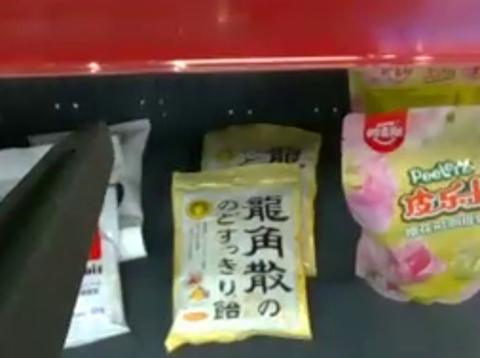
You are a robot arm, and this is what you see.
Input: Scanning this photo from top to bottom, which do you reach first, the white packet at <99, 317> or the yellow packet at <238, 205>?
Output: The yellow packet
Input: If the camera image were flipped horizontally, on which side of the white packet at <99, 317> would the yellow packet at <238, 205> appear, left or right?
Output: Left
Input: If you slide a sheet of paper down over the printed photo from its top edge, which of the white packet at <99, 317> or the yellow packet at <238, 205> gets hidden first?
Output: The yellow packet
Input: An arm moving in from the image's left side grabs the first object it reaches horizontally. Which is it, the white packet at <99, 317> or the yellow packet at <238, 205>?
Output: The white packet
